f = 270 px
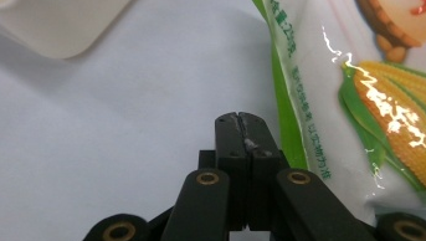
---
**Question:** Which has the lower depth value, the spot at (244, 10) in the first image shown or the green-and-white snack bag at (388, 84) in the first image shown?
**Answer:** the green-and-white snack bag at (388, 84) in the first image shown

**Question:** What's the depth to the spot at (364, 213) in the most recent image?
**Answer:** 7.4 cm

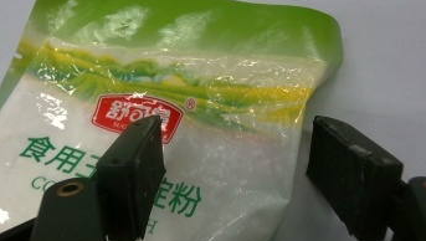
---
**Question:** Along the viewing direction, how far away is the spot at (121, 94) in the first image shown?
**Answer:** 15.6 cm

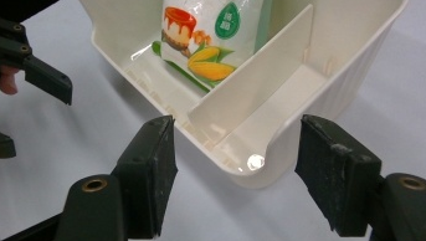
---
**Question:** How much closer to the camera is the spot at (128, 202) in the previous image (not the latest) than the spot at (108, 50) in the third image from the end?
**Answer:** 10.3 cm

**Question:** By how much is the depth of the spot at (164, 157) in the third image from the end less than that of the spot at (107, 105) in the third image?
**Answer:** 15.6 cm

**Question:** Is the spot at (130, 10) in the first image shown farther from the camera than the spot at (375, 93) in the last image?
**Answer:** nope

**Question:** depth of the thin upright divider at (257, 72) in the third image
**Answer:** 20.1 cm

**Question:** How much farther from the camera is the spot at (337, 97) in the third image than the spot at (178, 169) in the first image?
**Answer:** 2.9 cm

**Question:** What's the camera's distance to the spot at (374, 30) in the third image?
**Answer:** 17.2 cm

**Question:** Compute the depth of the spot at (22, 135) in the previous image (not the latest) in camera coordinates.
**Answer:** 12.1 cm

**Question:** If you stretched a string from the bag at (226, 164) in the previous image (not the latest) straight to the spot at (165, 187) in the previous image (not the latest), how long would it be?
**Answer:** 2.3 cm

